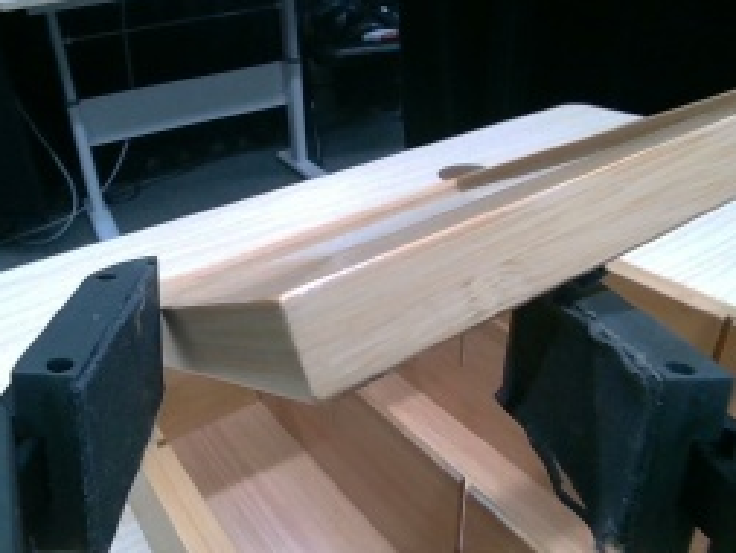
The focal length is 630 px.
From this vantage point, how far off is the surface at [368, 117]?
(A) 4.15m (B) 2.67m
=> (B) 2.67m
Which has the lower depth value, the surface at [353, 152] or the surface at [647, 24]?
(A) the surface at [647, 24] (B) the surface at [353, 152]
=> (A) the surface at [647, 24]
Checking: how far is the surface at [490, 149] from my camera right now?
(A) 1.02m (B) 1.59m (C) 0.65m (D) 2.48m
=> (C) 0.65m
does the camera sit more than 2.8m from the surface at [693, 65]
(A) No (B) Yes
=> (A) No
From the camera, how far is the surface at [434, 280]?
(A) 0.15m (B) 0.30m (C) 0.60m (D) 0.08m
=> (D) 0.08m
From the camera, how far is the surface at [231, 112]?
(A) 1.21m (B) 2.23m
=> (B) 2.23m
